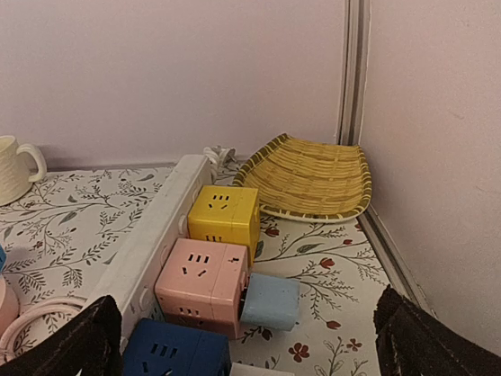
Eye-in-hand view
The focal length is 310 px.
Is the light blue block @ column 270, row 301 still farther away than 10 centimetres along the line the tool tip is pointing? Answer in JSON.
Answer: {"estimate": false}
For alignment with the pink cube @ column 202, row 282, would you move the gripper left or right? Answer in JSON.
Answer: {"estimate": "left"}
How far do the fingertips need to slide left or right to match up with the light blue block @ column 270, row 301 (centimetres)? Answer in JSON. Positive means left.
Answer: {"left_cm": -1.9}
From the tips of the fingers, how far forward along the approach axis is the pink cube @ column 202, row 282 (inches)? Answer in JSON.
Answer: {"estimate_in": 3.4}
